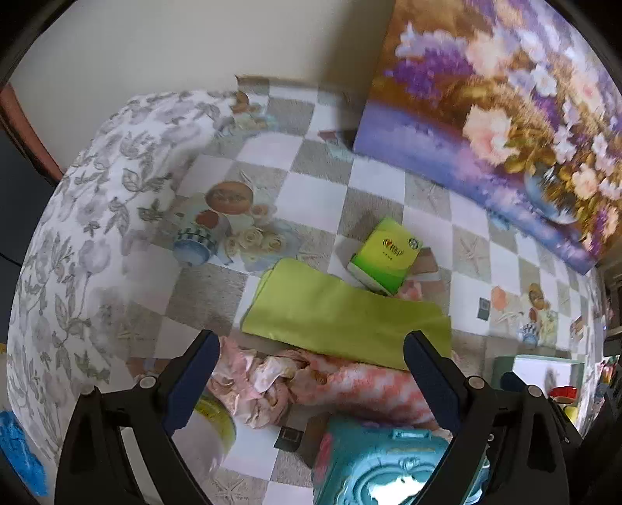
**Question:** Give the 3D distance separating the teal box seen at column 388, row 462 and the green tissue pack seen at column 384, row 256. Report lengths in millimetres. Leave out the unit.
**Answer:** 159

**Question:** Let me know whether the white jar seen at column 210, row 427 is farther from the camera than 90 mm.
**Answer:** yep

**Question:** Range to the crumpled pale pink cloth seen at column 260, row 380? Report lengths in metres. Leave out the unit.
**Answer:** 0.16

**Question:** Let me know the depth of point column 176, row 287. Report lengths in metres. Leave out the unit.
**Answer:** 0.20

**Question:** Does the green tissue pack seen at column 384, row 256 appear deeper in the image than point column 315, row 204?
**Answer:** nope

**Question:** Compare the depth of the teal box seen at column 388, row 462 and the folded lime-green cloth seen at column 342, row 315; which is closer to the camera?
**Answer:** teal box

